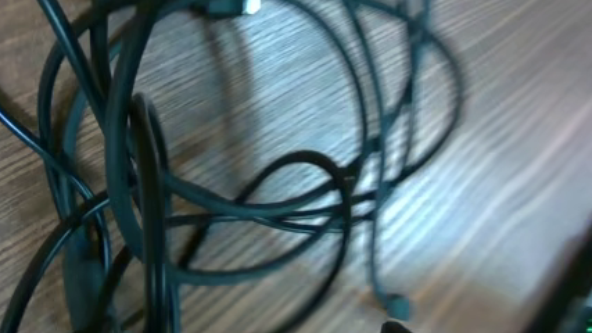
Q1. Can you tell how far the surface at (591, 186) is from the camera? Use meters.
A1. 0.414 m

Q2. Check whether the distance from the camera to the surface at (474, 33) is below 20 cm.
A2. No

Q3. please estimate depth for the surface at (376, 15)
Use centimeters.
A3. 21.7 cm

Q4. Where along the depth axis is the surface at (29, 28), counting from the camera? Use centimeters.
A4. 12.2 cm

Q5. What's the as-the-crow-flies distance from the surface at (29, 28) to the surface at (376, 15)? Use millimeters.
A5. 150 mm

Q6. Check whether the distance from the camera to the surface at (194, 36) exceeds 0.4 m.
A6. No

